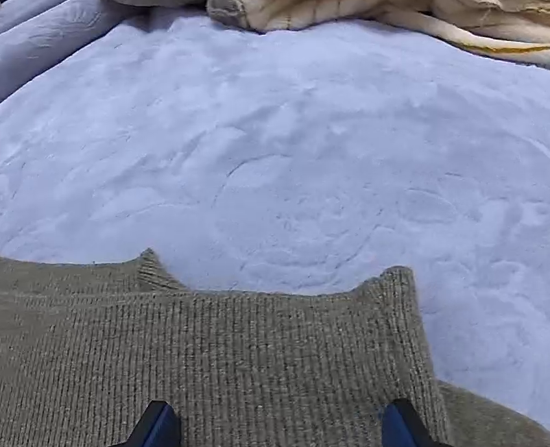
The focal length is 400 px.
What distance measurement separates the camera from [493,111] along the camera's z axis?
0.18 metres

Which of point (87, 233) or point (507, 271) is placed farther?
point (87, 233)

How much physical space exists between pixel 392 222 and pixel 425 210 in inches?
0.60

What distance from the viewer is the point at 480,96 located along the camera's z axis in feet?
0.62

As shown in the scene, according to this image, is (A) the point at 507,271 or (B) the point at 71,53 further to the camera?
(B) the point at 71,53

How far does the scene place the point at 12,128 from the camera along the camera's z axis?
0.943 ft

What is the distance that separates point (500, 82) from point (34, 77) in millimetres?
470

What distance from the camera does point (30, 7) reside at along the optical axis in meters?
0.42

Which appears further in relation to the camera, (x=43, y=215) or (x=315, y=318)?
(x=43, y=215)

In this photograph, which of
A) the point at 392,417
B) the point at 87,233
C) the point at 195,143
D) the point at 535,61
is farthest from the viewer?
the point at 535,61

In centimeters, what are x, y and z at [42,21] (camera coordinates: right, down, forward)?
(-27.7, -26.6, 38.7)

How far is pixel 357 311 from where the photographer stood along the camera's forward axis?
12.7cm

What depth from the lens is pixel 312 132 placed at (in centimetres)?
18.6

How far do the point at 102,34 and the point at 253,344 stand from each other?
0.47 meters

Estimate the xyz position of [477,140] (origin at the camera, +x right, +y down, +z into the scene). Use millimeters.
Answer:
(93, -43, 169)

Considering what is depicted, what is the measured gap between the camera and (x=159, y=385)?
0.392 feet

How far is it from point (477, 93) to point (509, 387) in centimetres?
15.3

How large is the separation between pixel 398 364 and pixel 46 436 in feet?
0.41

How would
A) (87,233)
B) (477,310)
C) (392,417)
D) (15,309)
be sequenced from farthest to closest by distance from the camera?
1. (87,233)
2. (15,309)
3. (477,310)
4. (392,417)

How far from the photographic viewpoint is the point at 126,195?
19.3cm

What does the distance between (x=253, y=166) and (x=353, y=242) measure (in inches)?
2.40

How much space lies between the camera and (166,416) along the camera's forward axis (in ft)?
0.33

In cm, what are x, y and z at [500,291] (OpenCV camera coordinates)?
(8.2, 2.1, 12.8)
